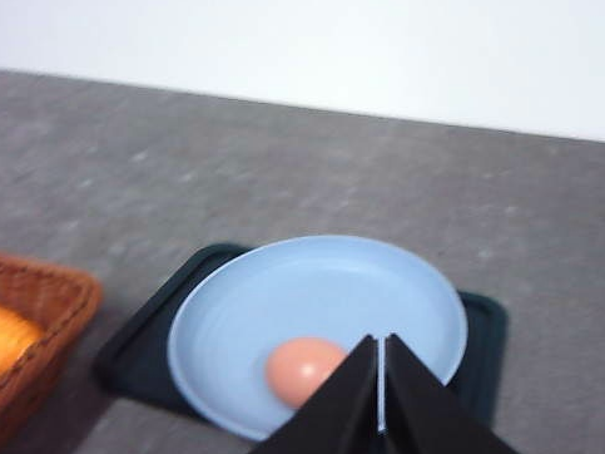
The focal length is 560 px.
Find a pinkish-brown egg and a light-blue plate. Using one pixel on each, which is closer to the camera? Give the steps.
Pinkish-brown egg: at (302, 361), depth ≈ 34.3 cm
Light-blue plate: at (338, 289), depth ≈ 44.8 cm
Comparison: 34.3 < 44.8
Answer: pinkish-brown egg
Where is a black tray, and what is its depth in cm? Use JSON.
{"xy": [130, 366], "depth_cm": 38.7}
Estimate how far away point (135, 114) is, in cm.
75.3
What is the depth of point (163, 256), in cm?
49.8
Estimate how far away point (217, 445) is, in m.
0.34
